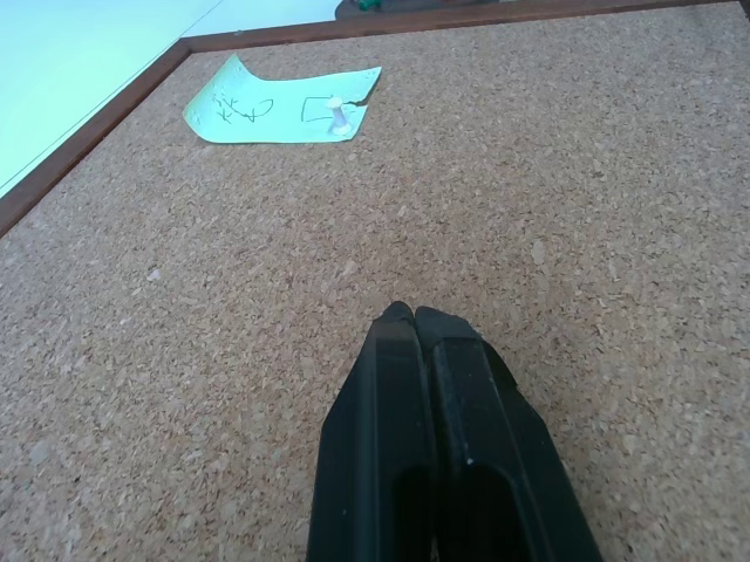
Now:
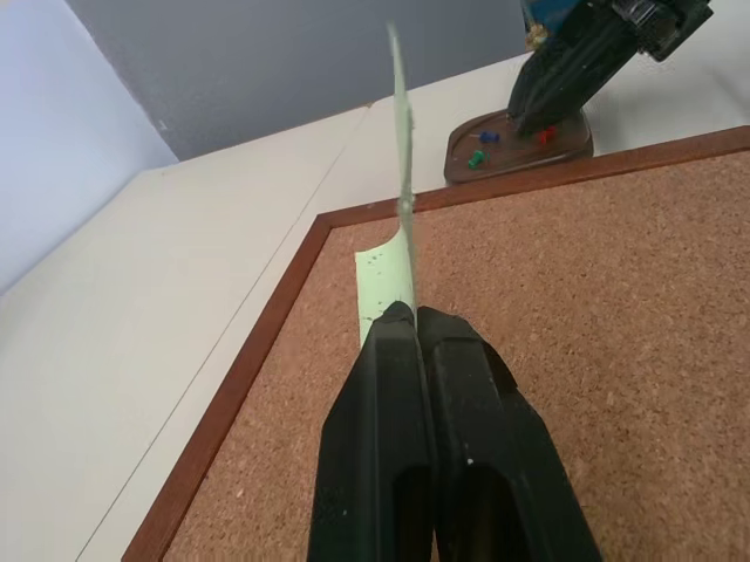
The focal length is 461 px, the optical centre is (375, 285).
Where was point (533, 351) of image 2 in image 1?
[351, 172]
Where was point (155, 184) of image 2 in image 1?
out of view
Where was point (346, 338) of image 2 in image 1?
[166, 154]
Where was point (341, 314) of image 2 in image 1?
[170, 132]
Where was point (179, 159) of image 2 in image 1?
out of view
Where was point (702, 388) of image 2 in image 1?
[499, 209]
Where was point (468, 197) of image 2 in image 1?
[341, 32]
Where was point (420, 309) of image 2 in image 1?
on the gripper
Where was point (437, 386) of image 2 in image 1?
on the gripper
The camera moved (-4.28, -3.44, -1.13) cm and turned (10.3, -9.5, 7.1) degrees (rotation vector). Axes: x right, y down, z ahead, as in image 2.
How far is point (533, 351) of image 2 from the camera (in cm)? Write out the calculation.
In image 1: (351, 172)
Lens distortion: small
Without the rotation = (351, 172) rotated by (-10.3, 9.5, -7.1) degrees = (419, 256)
Shift in x = 419 - 533 = -114 px
Pixels from centre = 419 - 375 = 44 px
Depth = (focal length * move right - pixels from centre * move ahead) / shift = (461 * (-4.28) - 44 * (-1.13)) / (-114) = (-1973.08 - (-49.72)) / (-114) = -1923.36 / (-114) = 16.9 cm
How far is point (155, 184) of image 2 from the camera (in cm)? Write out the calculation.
In image 1: out of view, so can't triangulate
Depth by eye ~ 62.1 cm
